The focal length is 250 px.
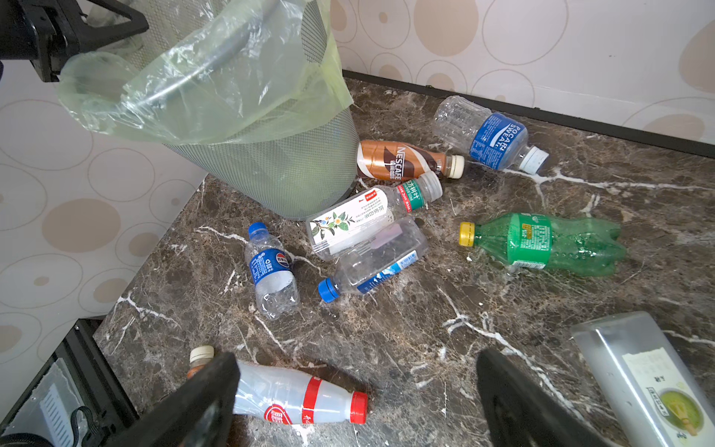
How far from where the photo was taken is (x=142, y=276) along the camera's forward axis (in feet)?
1.70

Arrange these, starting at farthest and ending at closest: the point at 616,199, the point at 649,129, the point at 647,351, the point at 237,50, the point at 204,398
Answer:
the point at 649,129 > the point at 616,199 > the point at 647,351 > the point at 237,50 > the point at 204,398

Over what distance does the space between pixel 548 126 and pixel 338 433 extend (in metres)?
0.51

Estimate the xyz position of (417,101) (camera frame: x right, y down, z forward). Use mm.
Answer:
(114, -211, 473)

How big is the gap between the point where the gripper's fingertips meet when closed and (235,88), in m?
0.20

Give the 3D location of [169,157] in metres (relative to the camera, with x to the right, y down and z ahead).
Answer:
(-0.419, -0.133, 0.558)

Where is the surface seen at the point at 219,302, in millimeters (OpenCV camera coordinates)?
(-243, 135, 442)

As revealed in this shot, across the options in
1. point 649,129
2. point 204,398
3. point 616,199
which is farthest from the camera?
point 649,129

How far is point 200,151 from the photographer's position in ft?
0.85

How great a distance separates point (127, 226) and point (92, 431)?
344 mm

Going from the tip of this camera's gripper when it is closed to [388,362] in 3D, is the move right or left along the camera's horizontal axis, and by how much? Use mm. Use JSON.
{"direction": "right", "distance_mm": 43}

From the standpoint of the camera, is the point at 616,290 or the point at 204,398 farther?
the point at 616,290

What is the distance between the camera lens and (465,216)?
0.37 metres

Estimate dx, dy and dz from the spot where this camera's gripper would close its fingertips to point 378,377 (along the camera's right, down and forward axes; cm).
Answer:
(2.9, 14.2, 23.5)

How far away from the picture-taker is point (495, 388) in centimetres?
8.3

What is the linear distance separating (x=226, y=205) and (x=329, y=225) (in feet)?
0.94

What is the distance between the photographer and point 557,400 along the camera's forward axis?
0.27 m

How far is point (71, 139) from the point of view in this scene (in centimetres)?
42.8

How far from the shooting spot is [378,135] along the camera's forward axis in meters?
0.47

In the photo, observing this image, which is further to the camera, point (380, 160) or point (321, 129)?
point (380, 160)

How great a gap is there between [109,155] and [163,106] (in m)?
0.43

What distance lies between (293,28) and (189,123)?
0.364 ft

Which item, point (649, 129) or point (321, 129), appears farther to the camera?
point (649, 129)

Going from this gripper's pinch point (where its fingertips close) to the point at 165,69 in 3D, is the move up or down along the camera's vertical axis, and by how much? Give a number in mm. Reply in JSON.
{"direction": "up", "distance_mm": 151}

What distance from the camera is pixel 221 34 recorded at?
6.82 inches

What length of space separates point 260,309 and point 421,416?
0.24 metres

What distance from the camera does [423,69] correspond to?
48.3cm
